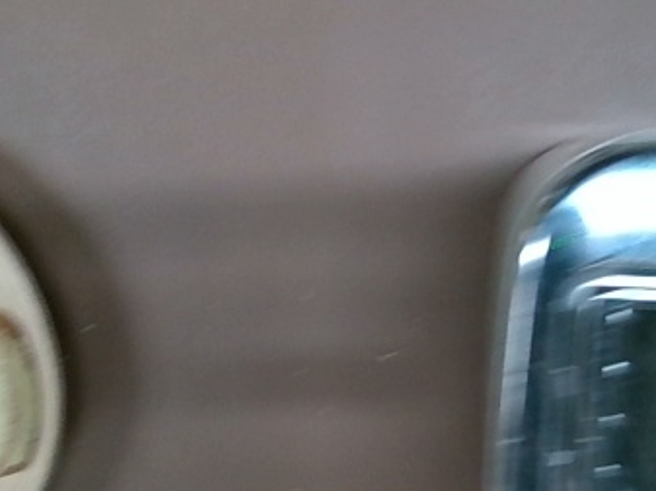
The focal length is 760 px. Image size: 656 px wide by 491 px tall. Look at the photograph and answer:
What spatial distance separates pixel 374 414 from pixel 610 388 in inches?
8.62

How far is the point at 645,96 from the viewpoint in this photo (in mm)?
404

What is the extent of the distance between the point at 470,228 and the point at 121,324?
0.225 meters

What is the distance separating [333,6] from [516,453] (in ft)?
0.900

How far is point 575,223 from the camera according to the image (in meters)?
0.246

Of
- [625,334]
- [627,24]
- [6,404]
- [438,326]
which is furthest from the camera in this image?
[6,404]

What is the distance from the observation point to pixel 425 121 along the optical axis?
16.89 inches

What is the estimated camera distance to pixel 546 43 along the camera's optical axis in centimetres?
41.1

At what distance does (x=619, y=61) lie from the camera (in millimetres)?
404

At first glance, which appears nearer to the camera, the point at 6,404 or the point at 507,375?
the point at 507,375

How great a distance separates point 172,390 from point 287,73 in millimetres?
208

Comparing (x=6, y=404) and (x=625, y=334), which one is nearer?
(x=625, y=334)

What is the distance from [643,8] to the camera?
0.399 metres

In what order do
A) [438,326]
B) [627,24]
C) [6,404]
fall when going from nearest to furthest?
[627,24] < [438,326] < [6,404]

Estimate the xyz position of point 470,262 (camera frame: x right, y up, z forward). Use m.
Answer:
(0.082, -0.010, 0.433)

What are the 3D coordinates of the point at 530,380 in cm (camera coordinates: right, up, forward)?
(7.1, -4.8, 25.7)

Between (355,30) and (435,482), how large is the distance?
27.1cm

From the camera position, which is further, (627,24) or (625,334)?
(627,24)

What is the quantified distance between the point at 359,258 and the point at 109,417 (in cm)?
19.7

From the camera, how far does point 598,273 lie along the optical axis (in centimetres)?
24.6

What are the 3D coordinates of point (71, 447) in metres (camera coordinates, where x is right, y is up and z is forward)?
(-0.170, -0.134, 0.502)

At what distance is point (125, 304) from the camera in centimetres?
48.1

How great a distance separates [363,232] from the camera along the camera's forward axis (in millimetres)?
443
